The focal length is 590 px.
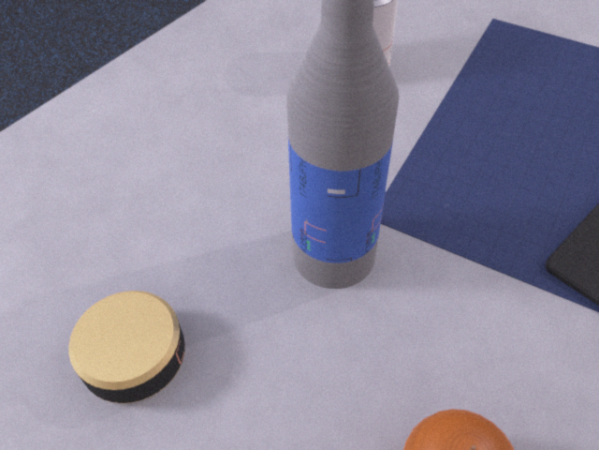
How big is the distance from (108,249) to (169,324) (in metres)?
0.130

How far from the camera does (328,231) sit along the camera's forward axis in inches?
18.07

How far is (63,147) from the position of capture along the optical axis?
638 mm

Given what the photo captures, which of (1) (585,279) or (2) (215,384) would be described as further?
(1) (585,279)

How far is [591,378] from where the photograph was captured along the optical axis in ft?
1.536

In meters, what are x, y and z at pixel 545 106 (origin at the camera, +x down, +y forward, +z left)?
(-0.133, 0.667, -0.276)

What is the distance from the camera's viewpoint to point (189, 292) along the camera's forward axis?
0.523m

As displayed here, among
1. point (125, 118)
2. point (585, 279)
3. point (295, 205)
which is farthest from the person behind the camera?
point (125, 118)

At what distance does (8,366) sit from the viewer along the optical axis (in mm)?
481

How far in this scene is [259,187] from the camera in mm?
599

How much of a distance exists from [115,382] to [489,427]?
26.3 centimetres

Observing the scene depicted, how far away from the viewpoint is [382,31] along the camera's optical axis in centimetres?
63.6

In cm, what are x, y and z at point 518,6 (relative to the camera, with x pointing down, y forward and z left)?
(-29.3, 79.5, -29.4)

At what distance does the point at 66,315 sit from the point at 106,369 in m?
0.094

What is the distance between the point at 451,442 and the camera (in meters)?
0.371

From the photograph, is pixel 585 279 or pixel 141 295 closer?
pixel 141 295

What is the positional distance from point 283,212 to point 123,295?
0.174 m

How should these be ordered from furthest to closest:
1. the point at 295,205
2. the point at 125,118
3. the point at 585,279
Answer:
the point at 125,118, the point at 585,279, the point at 295,205

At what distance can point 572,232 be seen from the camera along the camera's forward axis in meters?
0.547

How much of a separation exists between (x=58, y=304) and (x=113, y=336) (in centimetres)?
9.1

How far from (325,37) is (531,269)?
0.302m

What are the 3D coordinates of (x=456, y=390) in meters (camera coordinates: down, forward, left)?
(0.129, 0.464, -0.122)
